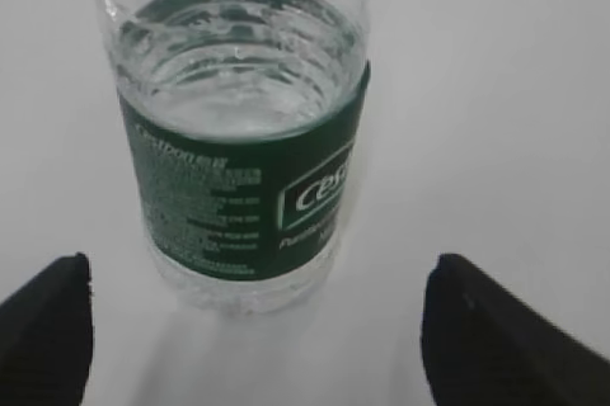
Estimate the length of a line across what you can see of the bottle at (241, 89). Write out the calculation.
Physical size ≈ 5.6 cm
Edge pixels: (117, 89), (364, 89)
Size in the image = 364 - 117 = 247 px
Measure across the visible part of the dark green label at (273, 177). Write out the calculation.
Physical size ≈ 5.3 cm
Edge pixels: (140, 194), (347, 169)
Size in the image = √((347 - 140)² + (194 - 169)²) = 209 px
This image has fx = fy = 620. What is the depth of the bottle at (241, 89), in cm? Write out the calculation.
Distance from the camera = focal length · physical size / size in the image = 620 · 5.6 / 247 = 14.1 cm
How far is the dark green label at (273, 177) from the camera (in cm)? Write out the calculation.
Distance from the camera = focal length · physical size / size in the image = 620 · 5.3 / 209 = 15.7 cm
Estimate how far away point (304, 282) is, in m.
0.178
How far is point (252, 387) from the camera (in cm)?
17.4
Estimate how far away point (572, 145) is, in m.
0.236
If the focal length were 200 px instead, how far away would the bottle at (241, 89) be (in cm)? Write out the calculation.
Distance from the camera = focal length · physical size / size in the image = 200 · 5.6 / 247 = 4.5 cm
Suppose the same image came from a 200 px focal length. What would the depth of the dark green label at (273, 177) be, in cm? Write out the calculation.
Distance from the camera = focal length · physical size / size in the image = 200 · 5.3 / 209 = 5.1 cm
